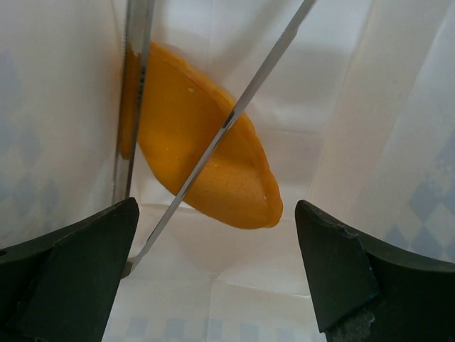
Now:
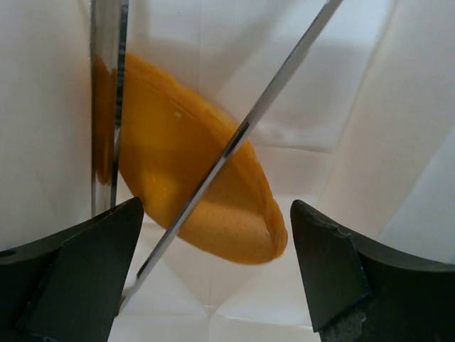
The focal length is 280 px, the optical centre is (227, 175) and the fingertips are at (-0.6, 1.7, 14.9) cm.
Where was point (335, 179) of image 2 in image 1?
[326, 163]
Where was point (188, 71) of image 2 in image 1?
[199, 59]
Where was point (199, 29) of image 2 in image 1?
[210, 24]
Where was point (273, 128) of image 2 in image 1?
[272, 113]
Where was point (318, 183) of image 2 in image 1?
[311, 166]
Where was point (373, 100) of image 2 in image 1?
[355, 94]
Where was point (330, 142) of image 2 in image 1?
[320, 129]
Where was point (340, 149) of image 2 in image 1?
[329, 136]
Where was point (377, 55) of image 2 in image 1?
[355, 58]
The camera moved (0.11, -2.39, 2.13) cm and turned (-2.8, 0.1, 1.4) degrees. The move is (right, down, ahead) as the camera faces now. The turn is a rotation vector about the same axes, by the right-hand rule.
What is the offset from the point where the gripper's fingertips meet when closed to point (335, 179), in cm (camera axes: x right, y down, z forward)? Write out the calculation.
Match in image 1: (326, 163)
Lens distortion: small
With the camera's turn undone = (326, 163) rotated by (2.8, -0.1, -1.4) degrees = (325, 147)
Shift in y = 147 − 179 = -32 px
Pixels from centre = 147 − 175 = -28 px
Depth = (focal length × move down − pixels from centre × move ahead) ÷ shift = (280 × (-2.39) − (-28) × 2.13) ÷ (-32) = (-669.2 − (-59.64)) ÷ (-32) = -609.56 ÷ (-32) = 19.0 cm
Right of the camera = (x − centre x) × depth ÷ focal length = (335 − 227) × 19.0 ÷ 280 = 7.3 cm
Down from the camera = (y − centre y) × depth ÷ focal length = (179 − 175) × 19.0 ÷ 280 = 0.3 cm
From the fingertips = (right, down, depth) − fingertips = (7.3, 0.3, 19.0) − (-0.6, 1.7, 14.9) = (7.9, -1.4, 4.1) cm
Between the fingers? no
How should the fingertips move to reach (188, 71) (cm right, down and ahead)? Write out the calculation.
Match in image 1: (199, 59)
Lens distortion: small
With the camera's turn undone = (199, 59) rotated by (2.8, -0.1, -1.4) degrees = (195, 43)
Shift in y = 43 − 71 = -28 px
Pixels from centre = 43 − 175 = -132 px
Depth = (focal length × move down − pixels from centre × move ahead) ÷ shift = (280 × (-2.39) − (-132) × 2.13) ÷ (-28) = (-669.2 − (-281.16)) ÷ (-28) = -388.04 ÷ (-28) = 13.9 cm
Right of the camera = (x − centre x) × depth ÷ focal length = (188 − 227) × 13.9 ÷ 280 = -1.9 cm
Down from the camera = (y − centre y) × depth ÷ focal length = (71 − 175) × 13.9 ÷ 280 = -5.2 cm
From the fingertips = (right, down, depth) − fingertips = (-1.9, -5.2, 13.9) − (-0.6, 1.7, 14.9) = (-1.3, -6.9, -1.0) cm
Between the fingers? no
